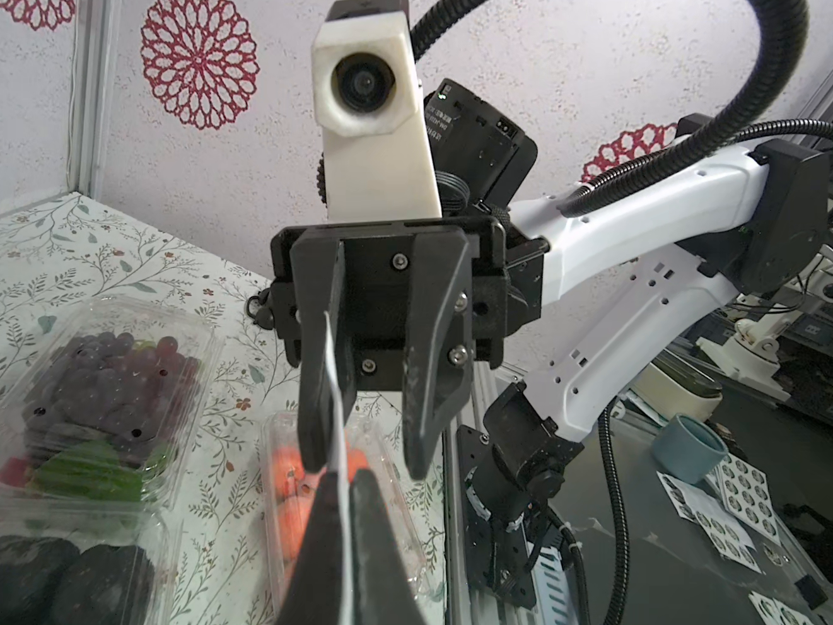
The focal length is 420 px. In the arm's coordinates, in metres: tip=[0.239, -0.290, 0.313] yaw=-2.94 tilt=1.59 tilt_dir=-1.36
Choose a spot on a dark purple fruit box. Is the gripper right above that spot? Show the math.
Dark purple fruit box: pixel (115, 376)
Where the gripper would land: below the picture
Error right in the picture ≈ -0.152 m
Error up in the picture ≈ 0.232 m
Picture right, in the arm's axes = (cos(yaw), sin(yaw)) = (cos(-2.94), sin(-2.94)) = (-0.980, -0.200)
Picture up, in the arm's axes = (-sin(yaw), cos(yaw)) = (0.200, -0.980)
Move = error right * picture right + error up * picture up = -0.152 * (-0.980, -0.200) + 0.232 * (0.200, -0.980) = (0.195, -0.197) m
Goal = tip + move = (0.239, -0.290) + (0.195, -0.197) = (0.434, -0.487) m
Length of the move = sqrt(0.195^2 + (-0.197)^2) = 0.277 m
Lined up (within 0.02 m)? 0.277 >= 0.02, so no
